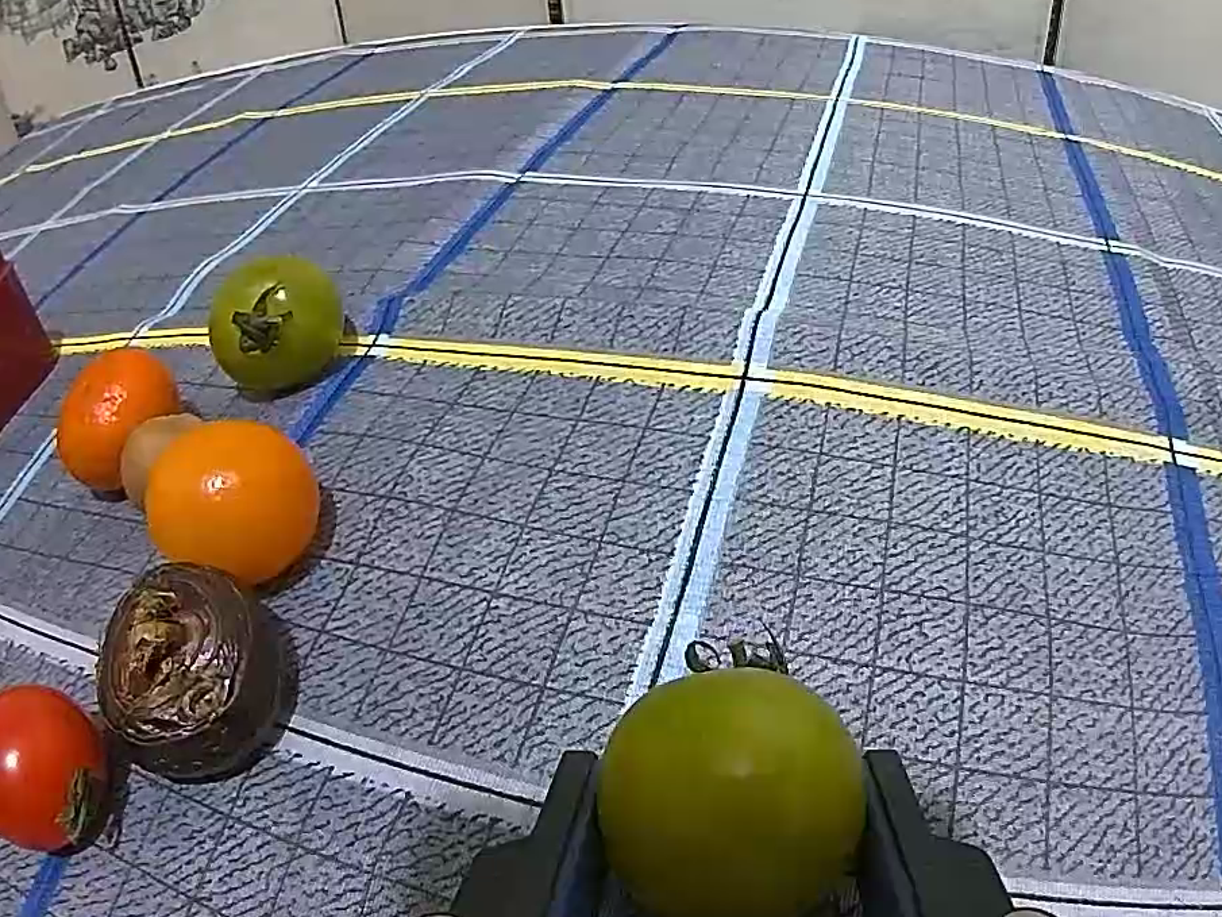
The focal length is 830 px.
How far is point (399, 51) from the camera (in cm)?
42.6
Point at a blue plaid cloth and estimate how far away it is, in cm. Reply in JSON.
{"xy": [1003, 486], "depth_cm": 17.0}
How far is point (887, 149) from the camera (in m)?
0.286
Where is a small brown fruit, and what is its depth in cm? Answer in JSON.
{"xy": [155, 449], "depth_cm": 15.3}
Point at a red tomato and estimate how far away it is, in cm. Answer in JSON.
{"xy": [34, 766], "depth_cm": 10.3}
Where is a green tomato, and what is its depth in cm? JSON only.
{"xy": [729, 797], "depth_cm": 9.3}
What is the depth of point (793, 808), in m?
0.094
